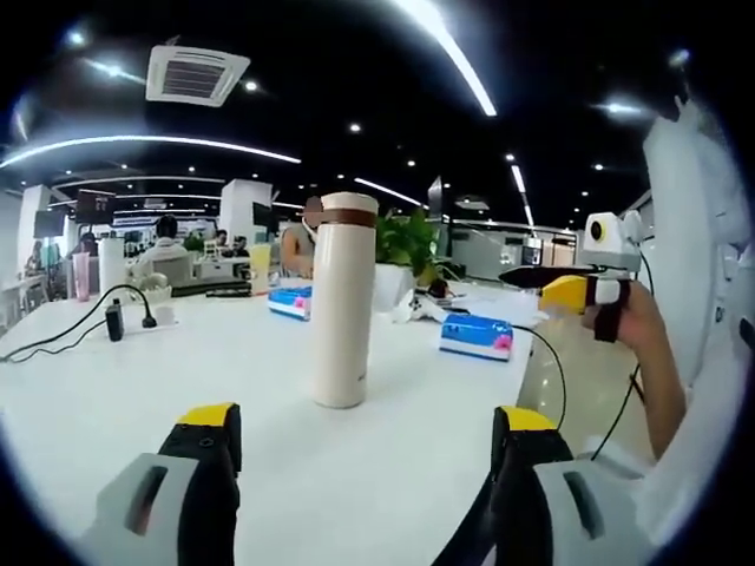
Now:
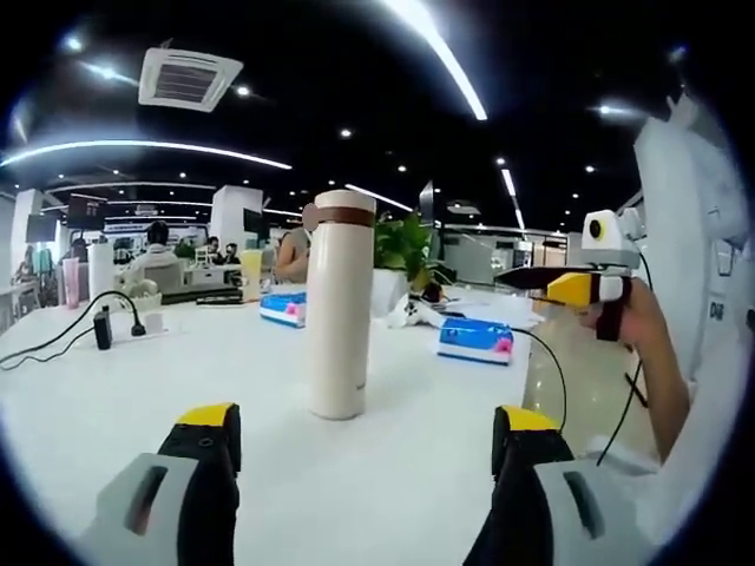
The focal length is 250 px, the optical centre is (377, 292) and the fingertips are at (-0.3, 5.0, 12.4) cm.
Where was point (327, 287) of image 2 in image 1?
[330, 285]
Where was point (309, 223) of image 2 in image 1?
[313, 220]
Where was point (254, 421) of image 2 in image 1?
[260, 411]
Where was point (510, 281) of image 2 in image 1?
[512, 280]
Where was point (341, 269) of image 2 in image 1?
[344, 268]
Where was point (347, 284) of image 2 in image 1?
[349, 283]
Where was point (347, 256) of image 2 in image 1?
[349, 256]
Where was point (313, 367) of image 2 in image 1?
[317, 359]
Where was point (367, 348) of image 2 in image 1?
[368, 342]
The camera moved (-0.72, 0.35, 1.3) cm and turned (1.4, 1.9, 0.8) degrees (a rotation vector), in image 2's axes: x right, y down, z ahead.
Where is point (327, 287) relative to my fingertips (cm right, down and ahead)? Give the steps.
Match in image 1: (330, 285)
Lens distortion: small
With the camera's turn undone = (330, 285) rotated by (-1.4, -1.9, -0.8) degrees = (321, 292)
Parallax in x = 321 - 327 = -6 px, too small to triangulate
Estimated depth ≈ 21.5 cm
Right of the camera = (x - centre x) * depth / focal length = (327 - 377) * 21.5 / 250 = -4.3 cm
Down from the camera = (y - centre y) * depth / focal length = (287 - 292) * 21.5 / 250 = -0.4 cm
Offset = (right, down, depth) - fingertips = (-4.3, -0.4, 21.5) - (-0.3, 5.0, 12.4) = (-4.0, -5.4, 9.1) cm
Is that point where the fingertips would close? no
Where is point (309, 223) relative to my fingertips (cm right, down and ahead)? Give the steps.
Match in image 1: (313, 220)
Lens distortion: small
With the camera's turn undone = (313, 220) rotated by (-1.4, -1.9, -0.8) degrees = (304, 227)
Parallax in x = 304 - 309 = -5 px, too small to triangulate
Estimated depth ≈ 22.6 cm
Right of the camera ≈ -6.4 cm
Down from the camera ≈ -6.6 cm
Offset = (right, down, depth) - fingertips = (-6.4, -6.6, 22.6) - (-0.3, 5.0, 12.4) = (-6.1, -11.6, 10.2) cm
Is that point where the fingertips would close? no
